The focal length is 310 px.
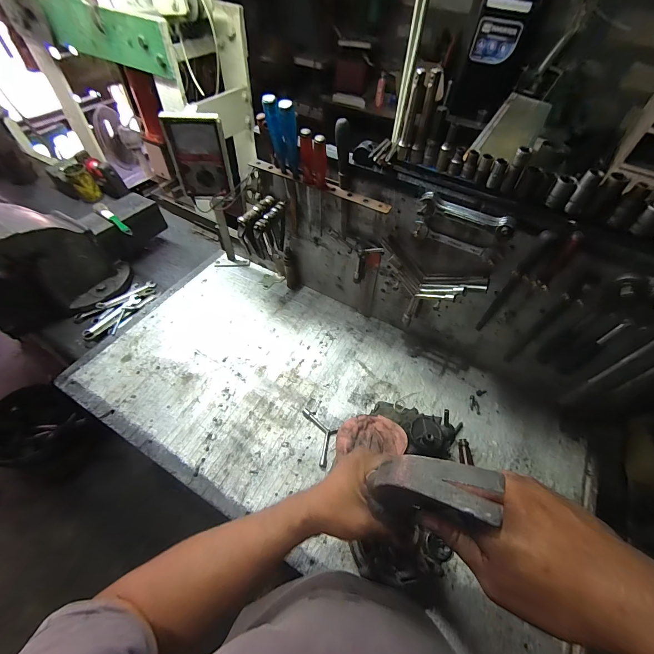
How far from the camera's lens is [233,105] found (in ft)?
3.96

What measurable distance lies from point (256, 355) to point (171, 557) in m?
0.49

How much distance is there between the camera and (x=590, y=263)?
0.49 metres

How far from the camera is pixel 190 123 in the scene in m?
0.69

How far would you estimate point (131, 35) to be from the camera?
0.94 meters

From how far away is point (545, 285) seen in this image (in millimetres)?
534

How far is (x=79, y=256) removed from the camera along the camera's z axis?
2.753 ft

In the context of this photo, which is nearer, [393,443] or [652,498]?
[393,443]

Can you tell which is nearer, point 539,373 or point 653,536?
point 539,373

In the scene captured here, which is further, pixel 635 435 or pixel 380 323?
pixel 635 435

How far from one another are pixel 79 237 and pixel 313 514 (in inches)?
35.69

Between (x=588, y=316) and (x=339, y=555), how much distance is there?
1.996ft

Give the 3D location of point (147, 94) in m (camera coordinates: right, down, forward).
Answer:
(-0.685, -0.884, 1.228)

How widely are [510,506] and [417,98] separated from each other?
1.781 feet

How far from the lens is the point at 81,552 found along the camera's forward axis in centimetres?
125.8

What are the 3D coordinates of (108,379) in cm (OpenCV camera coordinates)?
(-51.7, 12.8, 74.1)

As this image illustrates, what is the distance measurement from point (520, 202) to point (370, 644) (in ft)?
1.94

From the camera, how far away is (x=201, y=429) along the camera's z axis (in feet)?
2.22

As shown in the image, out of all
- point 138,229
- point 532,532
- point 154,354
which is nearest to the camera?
point 532,532

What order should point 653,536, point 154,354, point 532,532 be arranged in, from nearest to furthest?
point 532,532
point 154,354
point 653,536

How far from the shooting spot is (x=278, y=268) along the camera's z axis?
3.151ft

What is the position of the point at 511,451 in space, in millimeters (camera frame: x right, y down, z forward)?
(406, 276, 675)

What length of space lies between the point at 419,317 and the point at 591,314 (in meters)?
0.34
